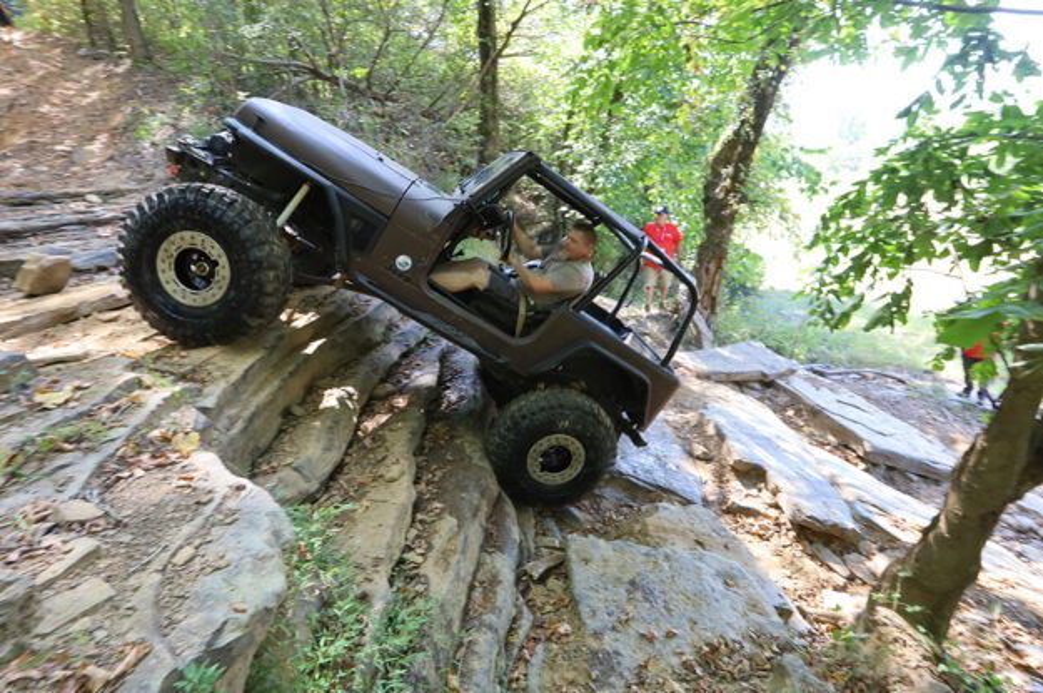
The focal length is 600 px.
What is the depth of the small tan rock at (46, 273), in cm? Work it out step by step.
Edges: (15, 275), (70, 275)
Real span ≈ 35.1 cm
Span in pixels = 70 − 15 = 55 px
Depth = focal length × real span / span in pixels = 600 × 35.1 / 55 = 382.9 cm
